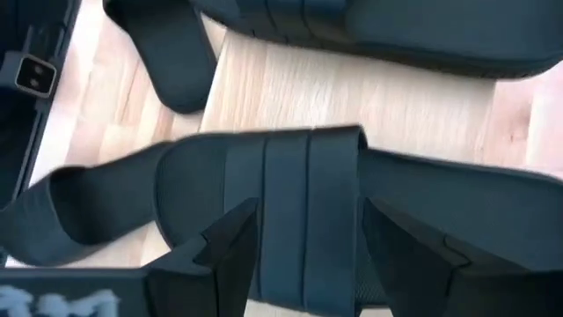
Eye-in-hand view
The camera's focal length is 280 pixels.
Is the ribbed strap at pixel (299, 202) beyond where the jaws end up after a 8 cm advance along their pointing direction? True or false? false
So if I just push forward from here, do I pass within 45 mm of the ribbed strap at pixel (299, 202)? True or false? true
